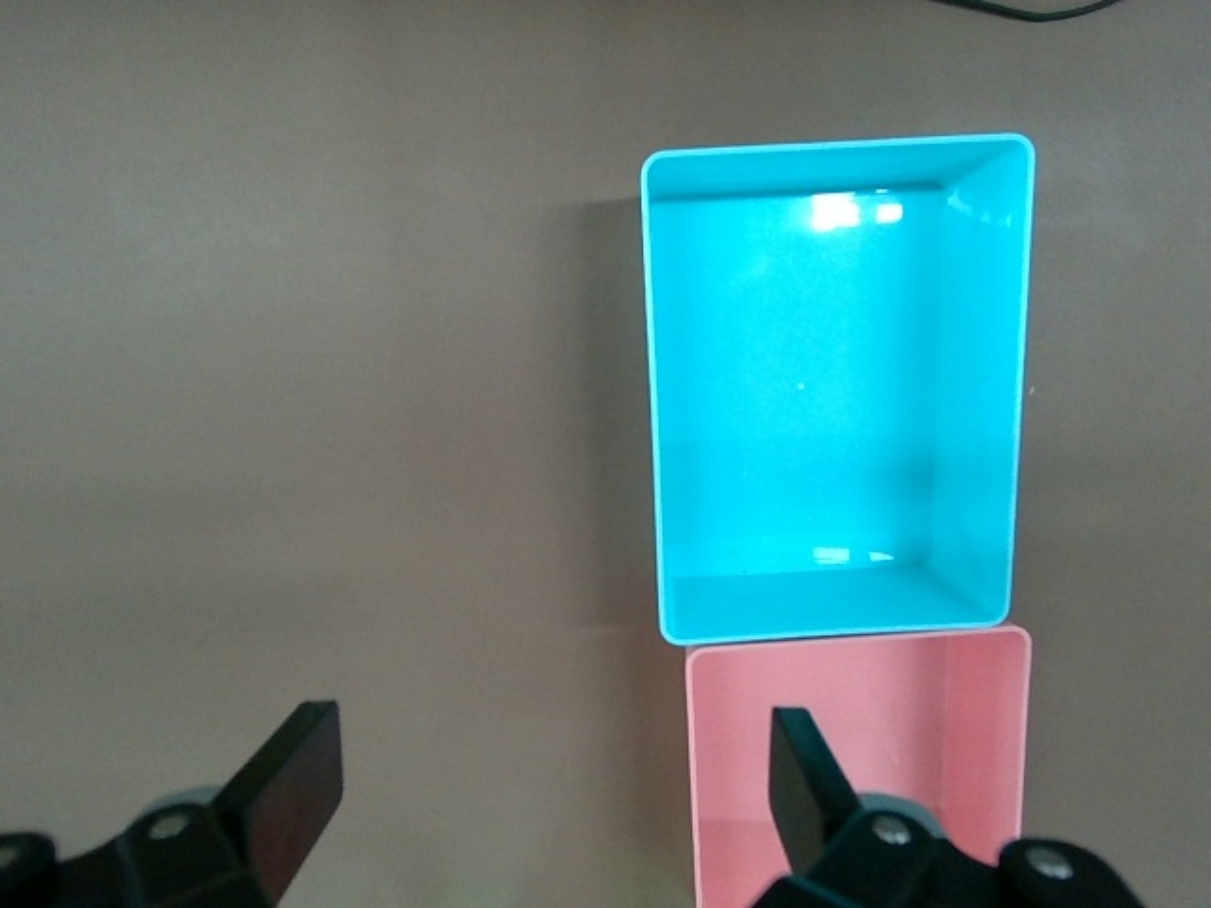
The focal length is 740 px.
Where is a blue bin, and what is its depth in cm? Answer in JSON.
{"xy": [839, 282], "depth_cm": 55.1}
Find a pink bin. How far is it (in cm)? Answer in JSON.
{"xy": [918, 714], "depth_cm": 61.2}
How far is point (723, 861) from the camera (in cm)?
63.6
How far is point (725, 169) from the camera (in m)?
0.467
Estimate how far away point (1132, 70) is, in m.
0.529
